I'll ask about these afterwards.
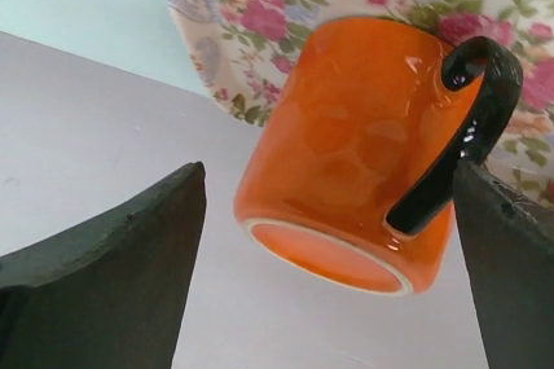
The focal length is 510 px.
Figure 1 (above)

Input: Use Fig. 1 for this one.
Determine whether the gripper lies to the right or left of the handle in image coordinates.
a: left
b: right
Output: a
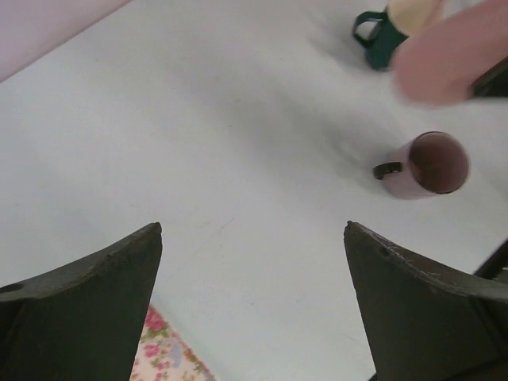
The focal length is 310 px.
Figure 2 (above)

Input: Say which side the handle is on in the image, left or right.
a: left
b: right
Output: b
